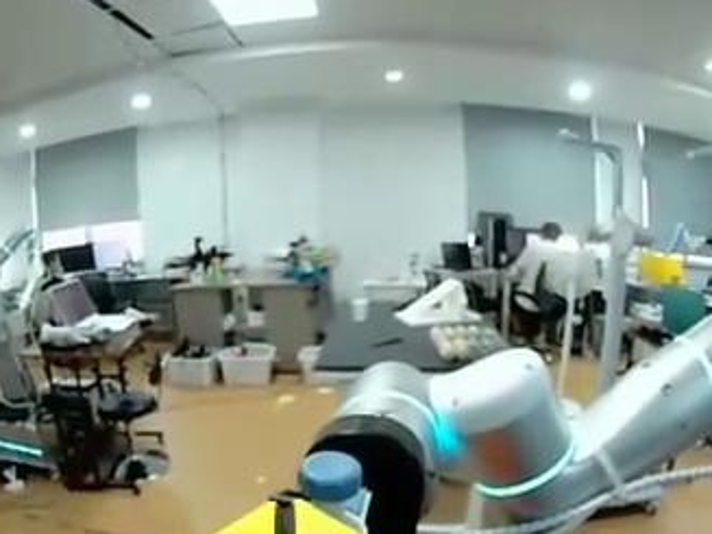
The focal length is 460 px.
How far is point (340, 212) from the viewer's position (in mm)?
4934

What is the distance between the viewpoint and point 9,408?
1.888 m

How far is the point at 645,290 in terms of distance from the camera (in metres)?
4.227

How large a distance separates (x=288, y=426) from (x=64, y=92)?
3.262 metres

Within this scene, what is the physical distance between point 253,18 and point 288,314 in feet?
7.355

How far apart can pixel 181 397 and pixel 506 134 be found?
430.7 centimetres

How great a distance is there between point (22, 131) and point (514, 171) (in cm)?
542.4

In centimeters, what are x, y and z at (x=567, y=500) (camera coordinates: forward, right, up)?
(33.4, 19.1, -19.0)

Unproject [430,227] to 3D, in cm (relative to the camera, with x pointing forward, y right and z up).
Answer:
(499.3, 80.8, 43.3)

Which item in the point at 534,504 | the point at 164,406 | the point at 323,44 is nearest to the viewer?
the point at 534,504

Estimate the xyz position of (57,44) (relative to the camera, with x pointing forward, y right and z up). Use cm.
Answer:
(242.7, -192.7, 162.8)

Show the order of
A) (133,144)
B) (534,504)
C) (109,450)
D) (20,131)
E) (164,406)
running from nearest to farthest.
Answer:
(534,504), (109,450), (164,406), (20,131), (133,144)

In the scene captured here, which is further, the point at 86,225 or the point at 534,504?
the point at 86,225

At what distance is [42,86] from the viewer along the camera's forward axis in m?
3.073

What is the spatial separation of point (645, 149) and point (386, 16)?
12.888 ft

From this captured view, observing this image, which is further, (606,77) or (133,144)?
(133,144)

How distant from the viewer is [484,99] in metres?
4.678

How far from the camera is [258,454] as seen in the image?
7.550 ft

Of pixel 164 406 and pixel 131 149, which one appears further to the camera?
pixel 131 149

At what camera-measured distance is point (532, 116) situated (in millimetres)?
4928

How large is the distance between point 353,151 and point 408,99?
2.765ft

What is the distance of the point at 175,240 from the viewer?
498.9 cm

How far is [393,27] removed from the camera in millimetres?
3094
